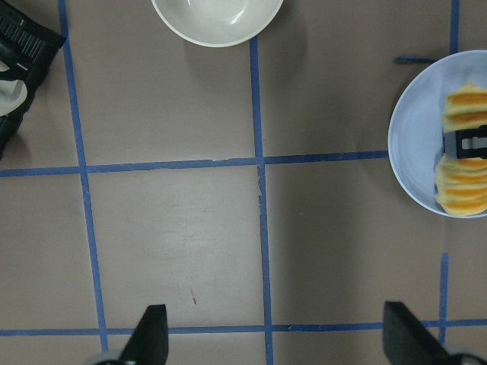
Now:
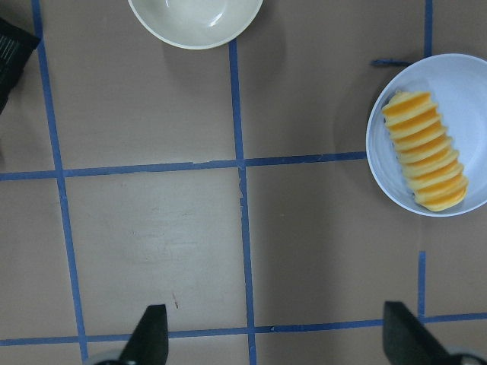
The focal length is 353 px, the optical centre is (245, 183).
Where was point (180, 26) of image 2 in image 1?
[202, 25]
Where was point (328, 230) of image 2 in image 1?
[347, 229]
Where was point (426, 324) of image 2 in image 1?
[447, 327]
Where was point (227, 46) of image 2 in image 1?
[247, 44]
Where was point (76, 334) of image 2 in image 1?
[97, 326]
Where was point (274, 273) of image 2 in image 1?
[292, 272]
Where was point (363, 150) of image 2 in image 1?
[385, 149]
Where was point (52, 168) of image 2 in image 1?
[76, 164]
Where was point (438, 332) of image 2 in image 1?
[461, 337]
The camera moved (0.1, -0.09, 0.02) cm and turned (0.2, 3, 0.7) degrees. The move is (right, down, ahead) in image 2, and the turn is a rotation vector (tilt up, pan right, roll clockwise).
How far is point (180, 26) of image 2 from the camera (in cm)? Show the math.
Match in image 1: (202, 25)
Lens distortion: small
With the camera's turn undone = (202, 25) rotated by (-0.2, -3, -0.7) degrees = (181, 26)
Disparity in x = 181 - 180 = 1 px, too small to triangulate
Depth by eye ≈ 41.8 cm
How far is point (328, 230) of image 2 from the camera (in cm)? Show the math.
Match in image 1: (347, 229)
Lens distortion: small
With the camera's turn undone = (347, 229) rotated by (-0.2, -3, -0.7) degrees = (328, 228)
Disparity in y = 228 - 230 = -2 px, too small to triangulate
Depth by eye ≈ 47.9 cm
